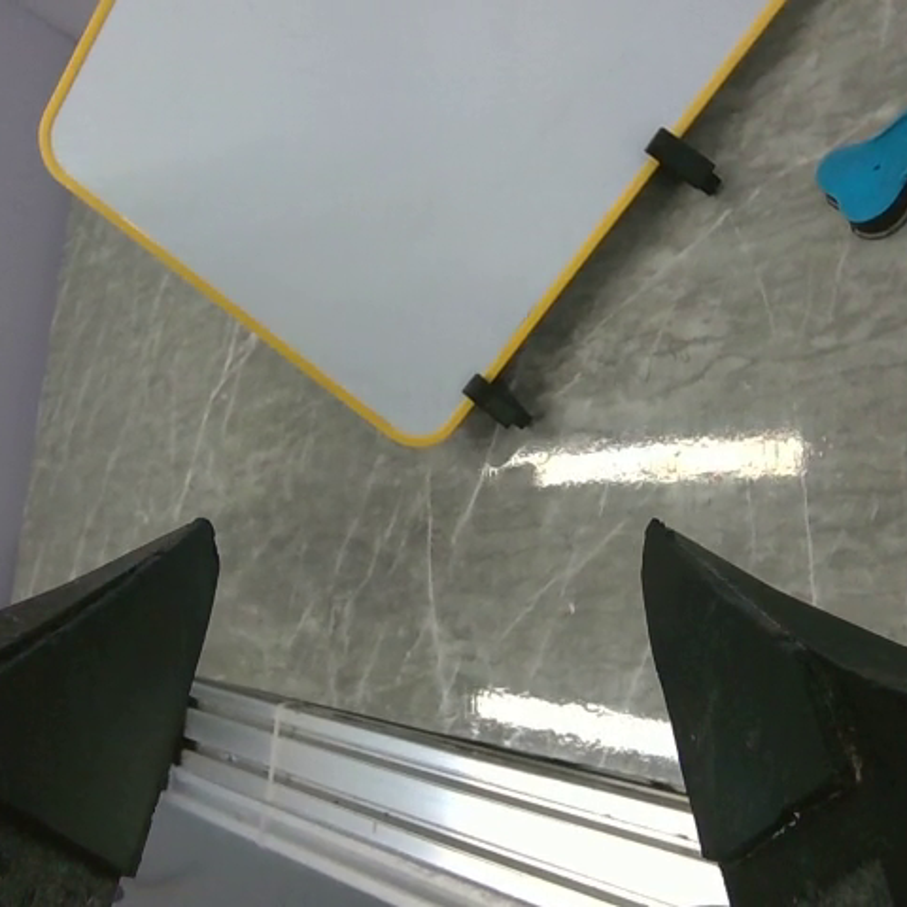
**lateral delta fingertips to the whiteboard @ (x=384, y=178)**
left 3.1 cm

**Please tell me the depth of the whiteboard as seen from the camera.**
37.5 cm

